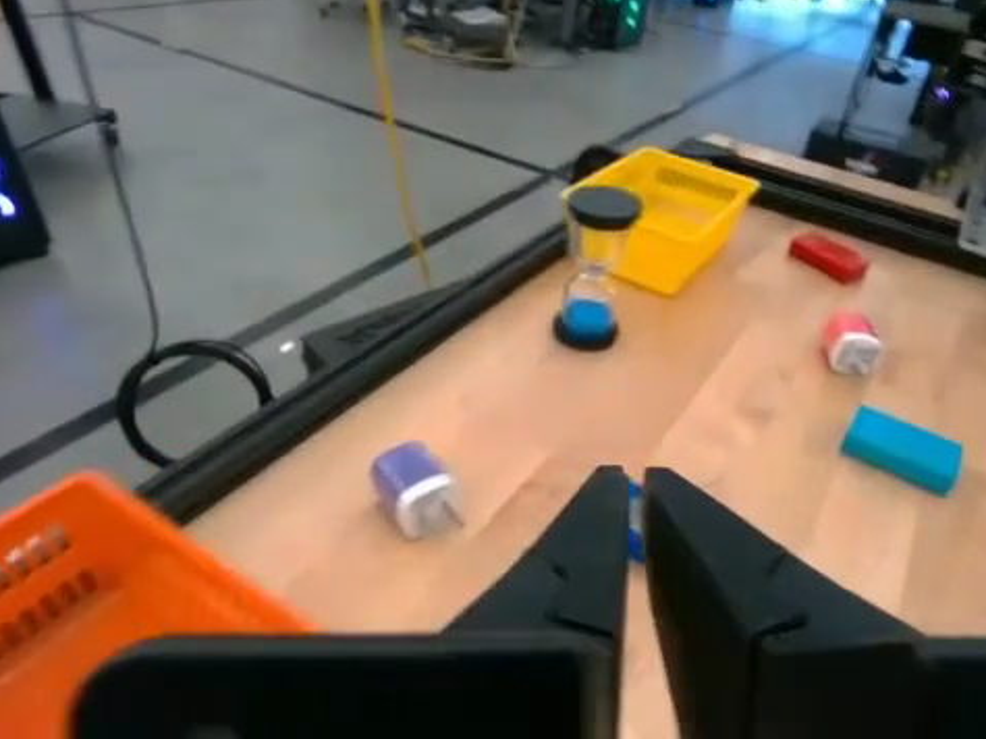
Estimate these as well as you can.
**To put the blue block seen at [887, 441] at the image centre by turning the camera, should the camera turn left or right?**
right

**Compared with the right side of the image, does the left side show more or less of the blue block seen at [887, 441]?**
less

